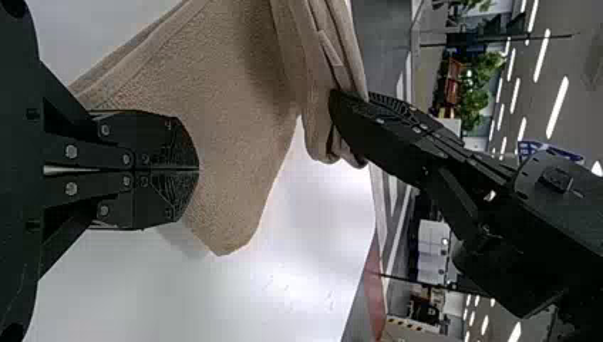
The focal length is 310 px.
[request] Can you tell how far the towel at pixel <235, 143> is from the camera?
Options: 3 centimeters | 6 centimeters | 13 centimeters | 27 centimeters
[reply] 27 centimeters
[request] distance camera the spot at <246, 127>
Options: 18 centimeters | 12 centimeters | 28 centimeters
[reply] 28 centimeters
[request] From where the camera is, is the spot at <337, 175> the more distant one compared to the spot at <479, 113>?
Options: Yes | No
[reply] No
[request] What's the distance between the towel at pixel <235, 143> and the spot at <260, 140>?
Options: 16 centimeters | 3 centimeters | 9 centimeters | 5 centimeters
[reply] 3 centimeters
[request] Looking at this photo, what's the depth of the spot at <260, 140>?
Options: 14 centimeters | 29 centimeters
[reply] 29 centimeters
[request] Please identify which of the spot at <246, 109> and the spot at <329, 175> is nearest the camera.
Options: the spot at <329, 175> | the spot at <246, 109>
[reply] the spot at <246, 109>
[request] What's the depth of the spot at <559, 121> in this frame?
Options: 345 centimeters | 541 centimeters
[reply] 541 centimeters
